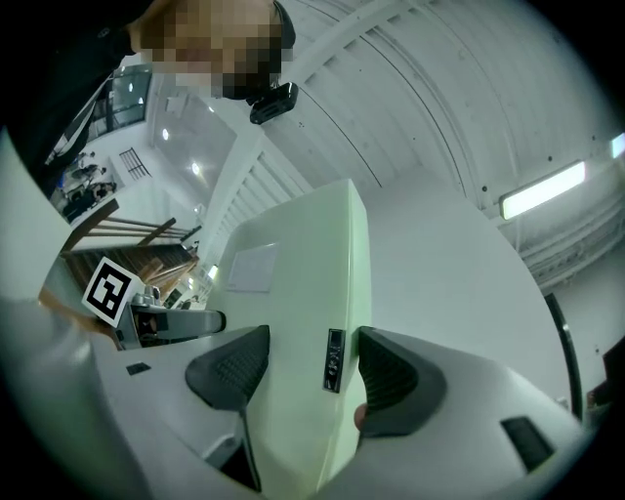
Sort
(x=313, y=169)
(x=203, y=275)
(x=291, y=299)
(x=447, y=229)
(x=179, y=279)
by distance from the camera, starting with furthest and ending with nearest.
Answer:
(x=203, y=275) > (x=179, y=279) > (x=313, y=169) > (x=447, y=229) > (x=291, y=299)

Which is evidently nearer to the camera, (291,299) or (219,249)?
(291,299)

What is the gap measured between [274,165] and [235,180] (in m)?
0.543

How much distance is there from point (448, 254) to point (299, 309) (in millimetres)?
518

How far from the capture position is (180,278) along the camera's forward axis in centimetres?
341.7

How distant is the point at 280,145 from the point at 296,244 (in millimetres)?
1552

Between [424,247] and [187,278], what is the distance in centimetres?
536.9

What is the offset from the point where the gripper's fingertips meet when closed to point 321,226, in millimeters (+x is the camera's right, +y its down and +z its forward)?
(14, -74, 18)

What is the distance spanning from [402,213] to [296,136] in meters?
1.271

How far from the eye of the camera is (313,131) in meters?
1.186

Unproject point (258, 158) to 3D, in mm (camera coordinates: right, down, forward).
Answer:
(-661, -1115, 1550)

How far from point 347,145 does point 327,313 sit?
1.527 meters

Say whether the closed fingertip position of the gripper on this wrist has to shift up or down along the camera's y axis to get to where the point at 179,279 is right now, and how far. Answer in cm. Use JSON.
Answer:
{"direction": "down", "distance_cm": 78.4}

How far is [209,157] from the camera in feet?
6.721

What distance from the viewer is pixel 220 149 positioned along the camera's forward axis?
190.2 centimetres

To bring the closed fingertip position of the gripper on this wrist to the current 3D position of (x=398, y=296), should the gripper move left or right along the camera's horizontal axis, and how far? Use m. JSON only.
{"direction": "right", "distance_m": 0.291}

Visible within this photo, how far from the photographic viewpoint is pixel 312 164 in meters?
1.410

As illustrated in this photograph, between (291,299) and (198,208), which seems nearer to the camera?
(291,299)

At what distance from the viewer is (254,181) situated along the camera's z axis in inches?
69.54

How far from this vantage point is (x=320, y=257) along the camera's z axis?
11.5cm

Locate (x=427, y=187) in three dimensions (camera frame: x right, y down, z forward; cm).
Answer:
(68.8, -38.2, 72.2)

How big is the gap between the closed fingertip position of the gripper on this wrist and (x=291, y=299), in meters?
0.019

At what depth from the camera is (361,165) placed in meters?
1.258

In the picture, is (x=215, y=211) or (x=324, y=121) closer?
(x=324, y=121)

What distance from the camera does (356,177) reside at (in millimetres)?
1342

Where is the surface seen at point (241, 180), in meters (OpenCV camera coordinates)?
(-0.955, -0.949, 1.751)

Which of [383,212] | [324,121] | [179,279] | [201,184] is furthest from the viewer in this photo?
[179,279]
